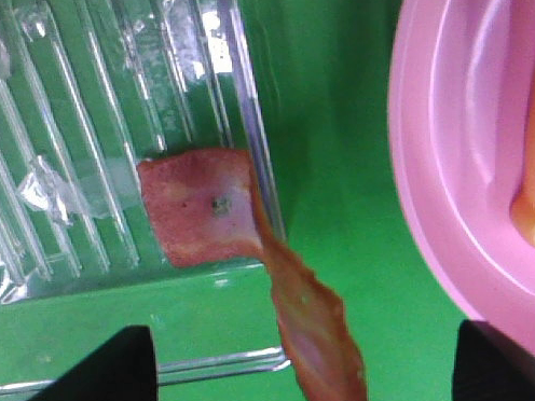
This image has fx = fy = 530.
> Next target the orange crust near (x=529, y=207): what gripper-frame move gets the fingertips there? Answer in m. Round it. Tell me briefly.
0.07 meters to the right, 0.02 meters up and 0.06 meters forward, relative to the hand.
